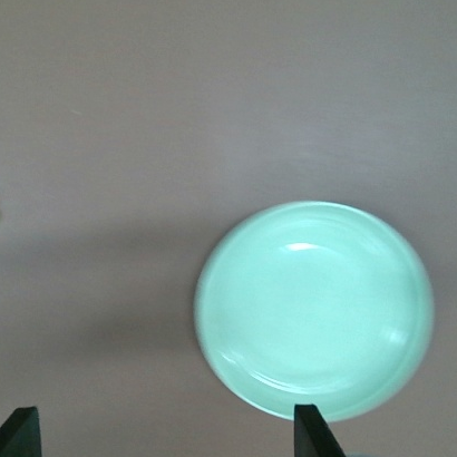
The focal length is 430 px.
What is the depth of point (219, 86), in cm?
37.9
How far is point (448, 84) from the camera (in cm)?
36.3
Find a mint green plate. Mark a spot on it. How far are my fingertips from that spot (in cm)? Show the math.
Where the fingertips would meet: at (167, 412), depth ≈ 16.4 cm
Mint green plate: at (315, 299), depth ≈ 39.2 cm
Forward = object depth - fingertip depth = 39.2 - 16.4 = 22.8 cm
Right of the fingertips ≈ 12.0 cm
Down from the fingertips ≈ -2.0 cm
Distance = sqrt(forward^2 + right^2 + down^2) = sqrt(22.8^2 + 12.0^2 + (-2.0)^2) = 25.8 cm
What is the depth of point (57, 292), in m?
0.417
